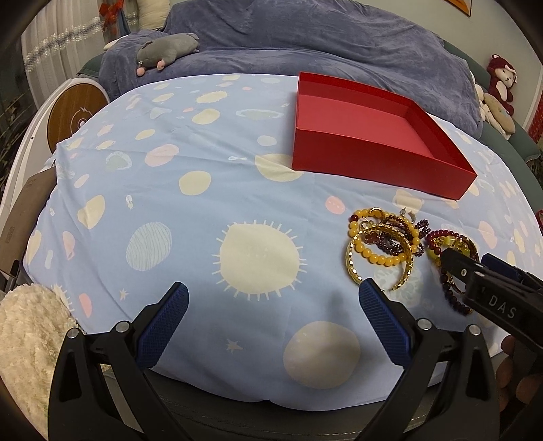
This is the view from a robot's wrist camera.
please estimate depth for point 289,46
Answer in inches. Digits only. 35.9
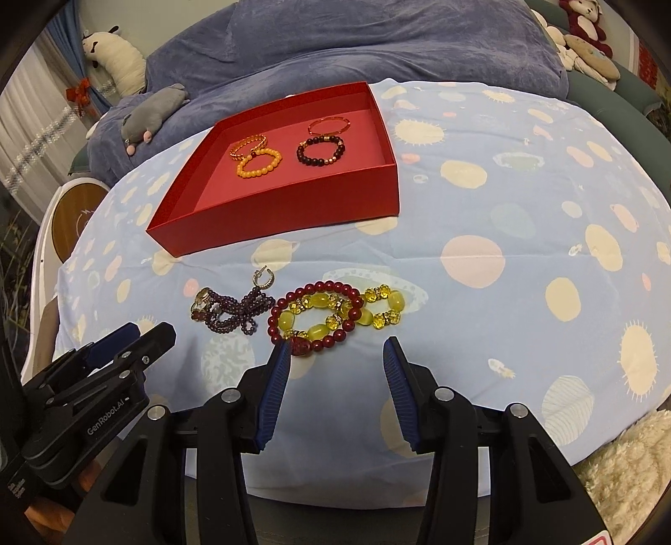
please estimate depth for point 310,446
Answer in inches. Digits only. 5.2
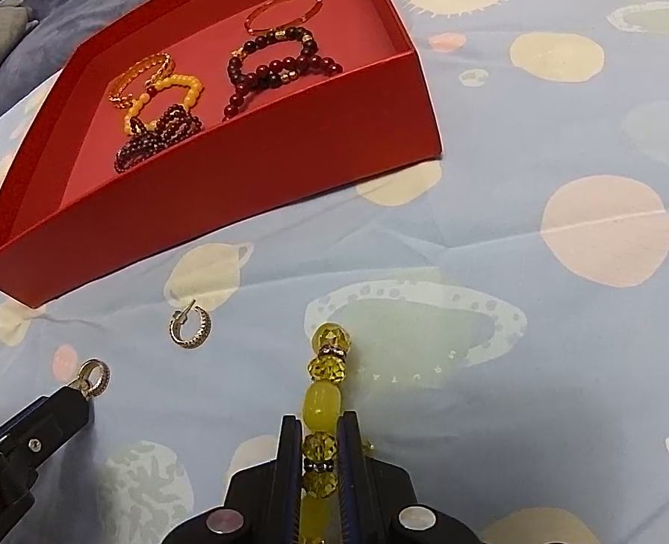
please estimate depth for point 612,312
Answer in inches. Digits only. 4.9
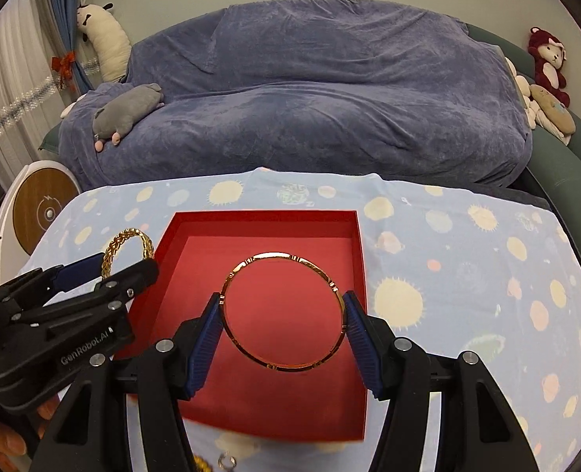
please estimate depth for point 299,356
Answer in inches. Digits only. 8.4
